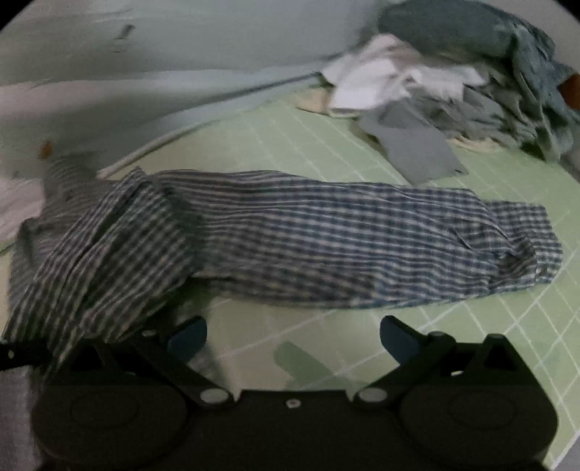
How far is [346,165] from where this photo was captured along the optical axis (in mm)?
313

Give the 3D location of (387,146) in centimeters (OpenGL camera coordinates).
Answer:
(11.4, 12.8, -30.7)

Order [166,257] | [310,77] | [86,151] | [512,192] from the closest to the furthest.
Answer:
[166,257], [512,192], [86,151], [310,77]

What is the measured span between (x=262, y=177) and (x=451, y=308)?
21.9 cm

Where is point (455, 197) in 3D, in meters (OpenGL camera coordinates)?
(0.152, 0.050, -0.224)

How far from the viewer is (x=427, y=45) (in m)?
0.248

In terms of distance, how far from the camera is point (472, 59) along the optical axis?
0.245 meters

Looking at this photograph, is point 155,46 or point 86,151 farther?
point 86,151

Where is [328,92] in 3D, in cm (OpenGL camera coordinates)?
(6.4, 30.5, -45.8)

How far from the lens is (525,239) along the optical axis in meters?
0.187

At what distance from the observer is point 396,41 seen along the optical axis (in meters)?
0.299

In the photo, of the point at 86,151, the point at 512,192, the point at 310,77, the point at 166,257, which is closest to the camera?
the point at 166,257

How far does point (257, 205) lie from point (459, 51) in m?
0.343

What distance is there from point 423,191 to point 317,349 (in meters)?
0.175

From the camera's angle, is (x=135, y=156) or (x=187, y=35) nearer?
(x=187, y=35)

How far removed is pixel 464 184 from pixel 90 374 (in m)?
0.356

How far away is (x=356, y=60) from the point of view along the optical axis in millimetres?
363

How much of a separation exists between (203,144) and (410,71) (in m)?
0.344

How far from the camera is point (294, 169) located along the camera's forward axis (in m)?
0.318

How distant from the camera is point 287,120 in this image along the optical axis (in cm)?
40.6

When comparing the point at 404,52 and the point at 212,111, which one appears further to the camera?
the point at 212,111

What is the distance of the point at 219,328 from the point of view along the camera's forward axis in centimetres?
20.4

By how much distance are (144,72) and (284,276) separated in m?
0.402
